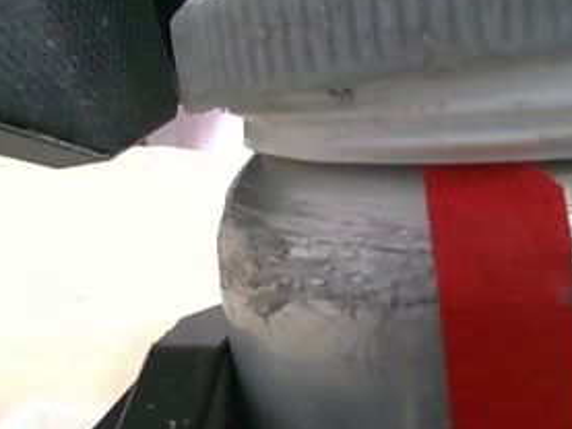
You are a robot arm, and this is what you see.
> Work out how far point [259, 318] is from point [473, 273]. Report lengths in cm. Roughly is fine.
2 cm
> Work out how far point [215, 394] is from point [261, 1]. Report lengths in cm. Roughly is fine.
3 cm
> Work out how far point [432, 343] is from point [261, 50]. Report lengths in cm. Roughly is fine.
3 cm
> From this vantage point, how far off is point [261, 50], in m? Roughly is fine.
0.06 m
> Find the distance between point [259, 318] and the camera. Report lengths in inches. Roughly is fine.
3 in
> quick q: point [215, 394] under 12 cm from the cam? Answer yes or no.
yes
